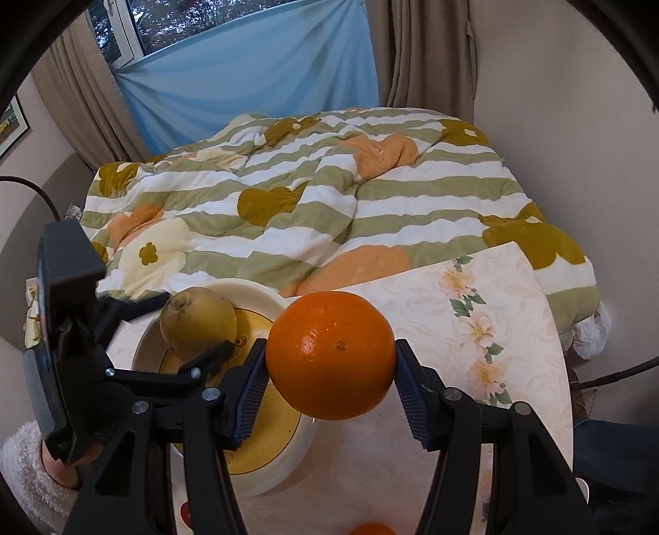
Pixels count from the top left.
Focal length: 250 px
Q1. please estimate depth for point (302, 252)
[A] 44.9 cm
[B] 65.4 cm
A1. [A] 44.9 cm

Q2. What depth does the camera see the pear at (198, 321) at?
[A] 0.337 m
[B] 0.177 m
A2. [B] 0.177 m

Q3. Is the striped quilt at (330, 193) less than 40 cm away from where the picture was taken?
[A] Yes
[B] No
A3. [B] No

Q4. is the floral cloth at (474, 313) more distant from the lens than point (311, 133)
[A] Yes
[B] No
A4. [B] No

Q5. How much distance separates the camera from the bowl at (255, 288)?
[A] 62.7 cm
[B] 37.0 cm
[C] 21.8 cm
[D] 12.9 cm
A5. [C] 21.8 cm

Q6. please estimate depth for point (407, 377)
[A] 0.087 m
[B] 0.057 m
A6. [A] 0.087 m

